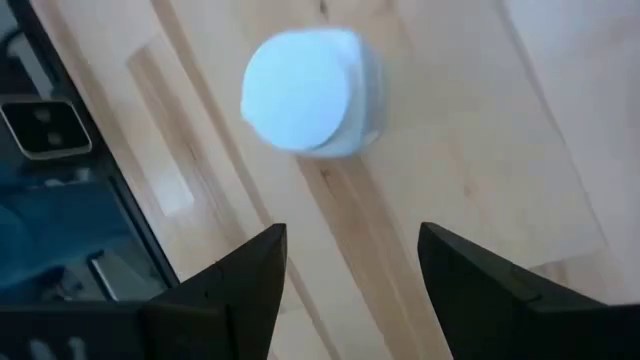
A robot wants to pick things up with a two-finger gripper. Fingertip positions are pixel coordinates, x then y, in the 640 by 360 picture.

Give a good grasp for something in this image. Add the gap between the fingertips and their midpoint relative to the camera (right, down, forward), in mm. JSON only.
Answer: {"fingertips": [[317, 172], [327, 2]], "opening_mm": 67, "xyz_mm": [-1, -37, 132]}

